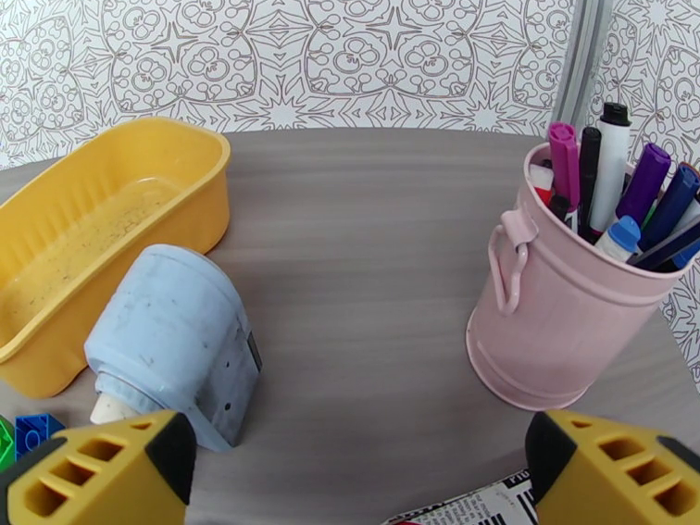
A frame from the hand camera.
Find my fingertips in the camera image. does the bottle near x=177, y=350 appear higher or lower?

higher

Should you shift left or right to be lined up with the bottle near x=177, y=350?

left

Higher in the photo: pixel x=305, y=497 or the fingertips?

the fingertips

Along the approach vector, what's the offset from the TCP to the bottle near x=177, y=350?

roughly 3 centimetres

